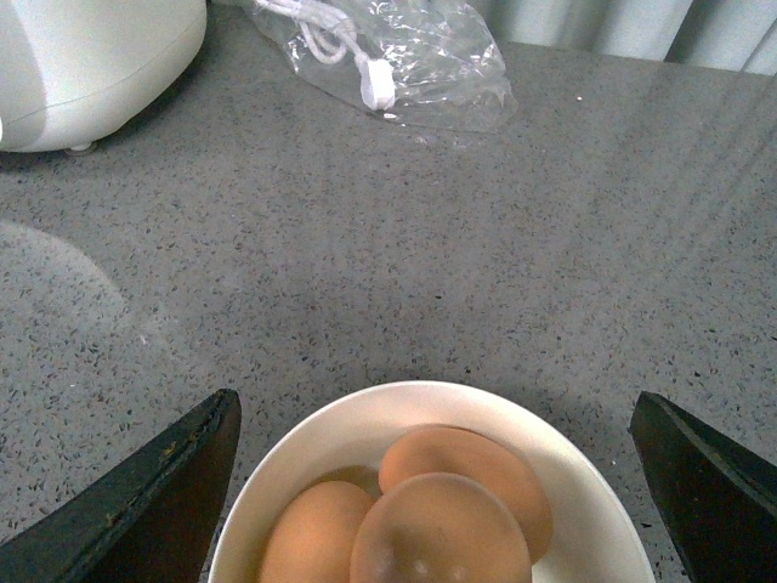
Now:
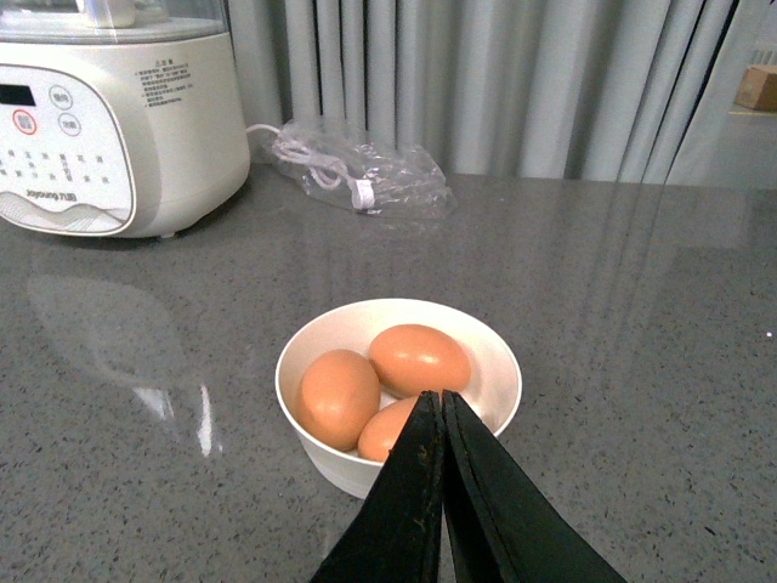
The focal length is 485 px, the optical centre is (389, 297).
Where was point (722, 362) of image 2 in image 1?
out of view
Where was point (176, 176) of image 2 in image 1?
[68, 60]
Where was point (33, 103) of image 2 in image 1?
out of view
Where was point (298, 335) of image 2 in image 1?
[248, 498]
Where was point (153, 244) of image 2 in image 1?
[57, 163]
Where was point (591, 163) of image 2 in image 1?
[712, 39]
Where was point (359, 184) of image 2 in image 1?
[374, 69]
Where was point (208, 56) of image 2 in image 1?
out of view
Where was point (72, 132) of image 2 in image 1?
out of view
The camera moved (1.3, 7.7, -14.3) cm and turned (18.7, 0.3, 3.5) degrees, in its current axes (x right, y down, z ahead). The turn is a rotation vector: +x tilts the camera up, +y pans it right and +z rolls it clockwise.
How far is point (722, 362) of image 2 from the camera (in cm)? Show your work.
In image 1: out of view, so can't triangulate
Depth ≈ 31.6 cm
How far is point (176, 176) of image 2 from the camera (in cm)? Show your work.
In image 1: (68, 60)
Lens distortion: small
Corrected for the turn = (68, 60) rotated by (-18.7, -0.3, -3.5) degrees = (85, 252)
Disparity in x = 85 − 176 = -91 px
Pixels from centre = 85 − 389 = -304 px
Depth = (focal length × move right − pixels from centre × move ahead) / disparity = (485 × 1.3 − (-304) × (-14.3)) / (-91) = (630.5 − 4347.2) / (-91) = -3716.7 / (-91) = 40.8 cm
